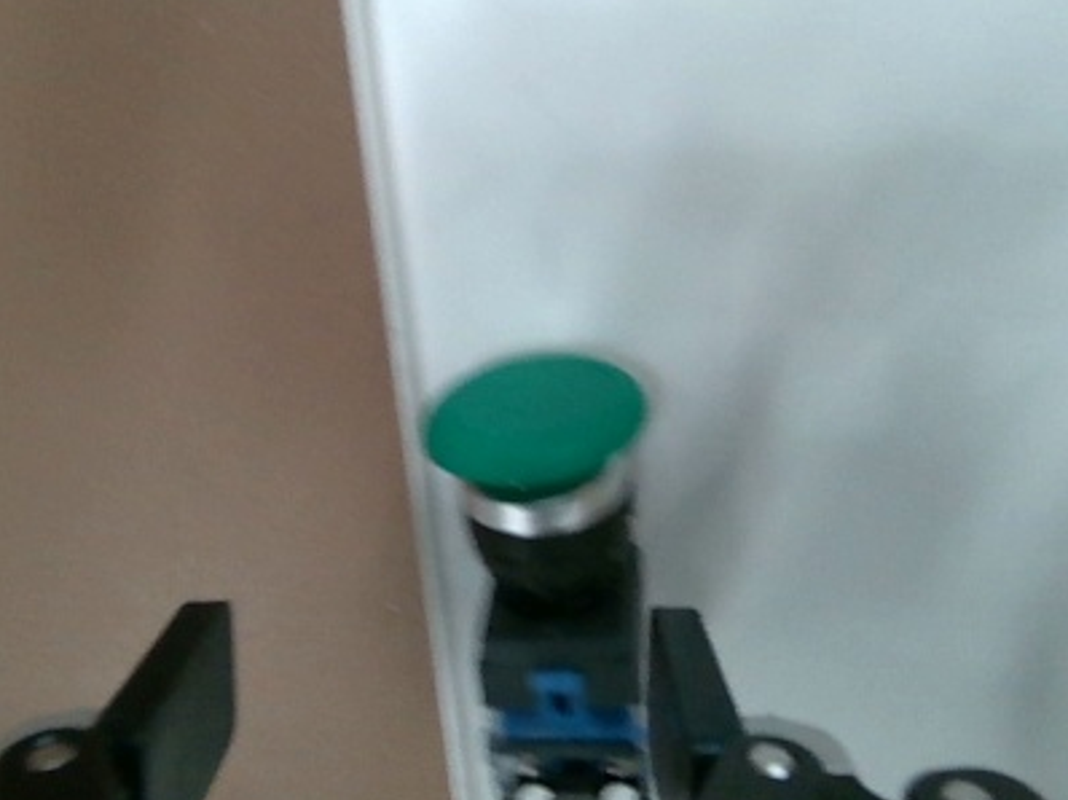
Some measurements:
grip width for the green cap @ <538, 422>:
4.4 centimetres.
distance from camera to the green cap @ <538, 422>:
21.8 centimetres.
